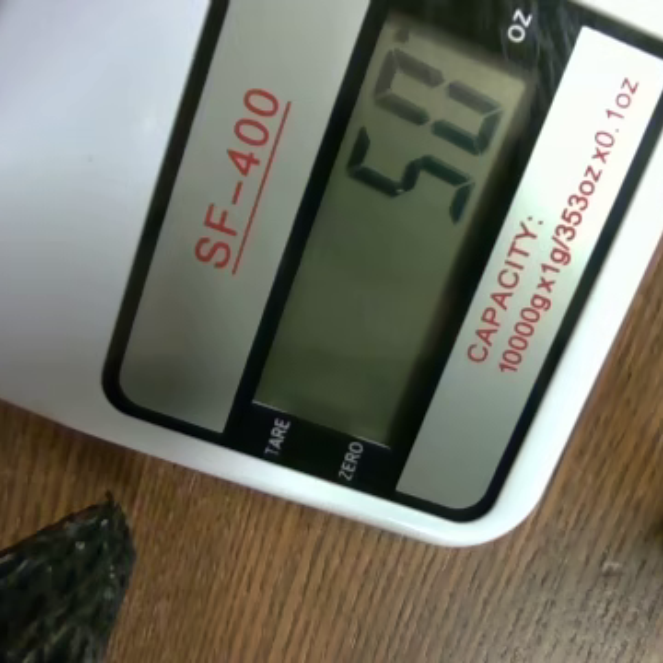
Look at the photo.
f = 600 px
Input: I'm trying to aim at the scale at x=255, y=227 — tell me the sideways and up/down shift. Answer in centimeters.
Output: 2.0 left / 5.1 up
